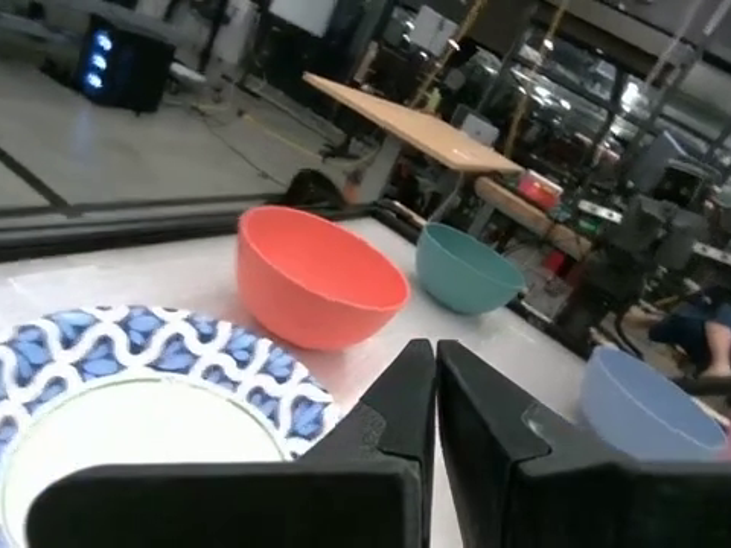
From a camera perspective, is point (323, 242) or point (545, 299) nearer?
point (323, 242)

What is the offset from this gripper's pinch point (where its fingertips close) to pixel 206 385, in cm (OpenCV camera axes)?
(-11.4, 4.9, 20.1)

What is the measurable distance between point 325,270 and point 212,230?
125 millimetres

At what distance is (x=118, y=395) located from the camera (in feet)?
0.93

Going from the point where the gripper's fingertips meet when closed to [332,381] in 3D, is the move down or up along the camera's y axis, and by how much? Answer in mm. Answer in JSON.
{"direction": "down", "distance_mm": 67}

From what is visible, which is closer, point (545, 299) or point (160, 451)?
point (160, 451)

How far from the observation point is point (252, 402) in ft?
1.02

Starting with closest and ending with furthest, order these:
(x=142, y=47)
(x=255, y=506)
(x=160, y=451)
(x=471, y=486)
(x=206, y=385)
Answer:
(x=255, y=506)
(x=471, y=486)
(x=160, y=451)
(x=206, y=385)
(x=142, y=47)

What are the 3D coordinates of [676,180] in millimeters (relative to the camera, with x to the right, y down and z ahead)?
(363, -109, 555)

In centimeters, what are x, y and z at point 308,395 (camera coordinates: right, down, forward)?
(-3.5, 7.4, 30.3)

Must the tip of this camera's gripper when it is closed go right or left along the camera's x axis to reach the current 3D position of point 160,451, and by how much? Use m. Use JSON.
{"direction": "left", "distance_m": 0.126}

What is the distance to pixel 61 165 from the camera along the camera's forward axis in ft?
7.23

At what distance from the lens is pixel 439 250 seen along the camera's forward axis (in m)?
0.61

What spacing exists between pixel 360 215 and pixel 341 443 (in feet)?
2.53

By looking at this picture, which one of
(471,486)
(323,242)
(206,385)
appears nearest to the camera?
(471,486)

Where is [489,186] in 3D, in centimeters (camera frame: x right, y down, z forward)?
(61.2, -43.0, 240.4)

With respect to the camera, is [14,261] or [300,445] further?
[14,261]

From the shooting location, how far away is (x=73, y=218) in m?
0.39

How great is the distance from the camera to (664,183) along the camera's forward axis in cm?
56.4

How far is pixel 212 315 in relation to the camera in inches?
15.75

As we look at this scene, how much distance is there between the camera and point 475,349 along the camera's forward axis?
0.58m

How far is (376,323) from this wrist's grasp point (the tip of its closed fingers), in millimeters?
296

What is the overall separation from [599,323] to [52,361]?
27.14 inches

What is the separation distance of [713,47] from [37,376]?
4671 mm

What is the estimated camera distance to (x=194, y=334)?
0.31 metres

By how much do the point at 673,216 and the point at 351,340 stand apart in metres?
0.40

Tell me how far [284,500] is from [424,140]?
85.27 inches
